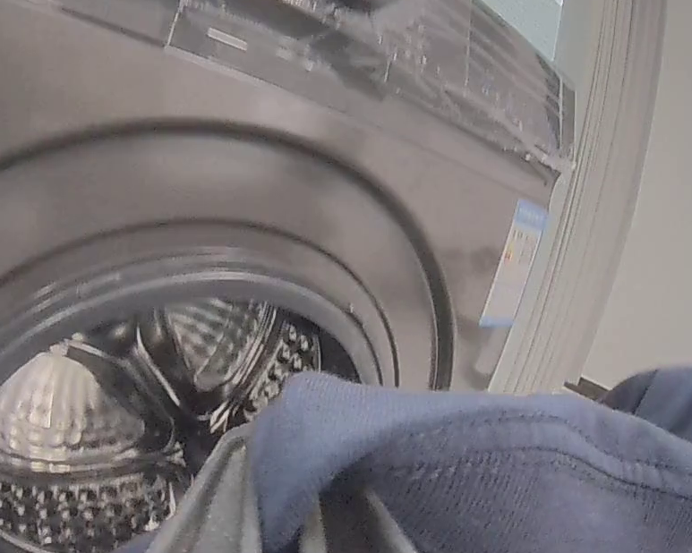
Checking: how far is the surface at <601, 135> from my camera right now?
1.652 meters.
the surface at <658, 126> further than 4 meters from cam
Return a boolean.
False
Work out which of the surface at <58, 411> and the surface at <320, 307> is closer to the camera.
The surface at <320, 307>.
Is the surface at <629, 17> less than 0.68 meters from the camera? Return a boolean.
False
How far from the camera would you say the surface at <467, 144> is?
0.310 meters.
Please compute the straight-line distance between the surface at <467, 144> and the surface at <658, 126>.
2.372 meters.
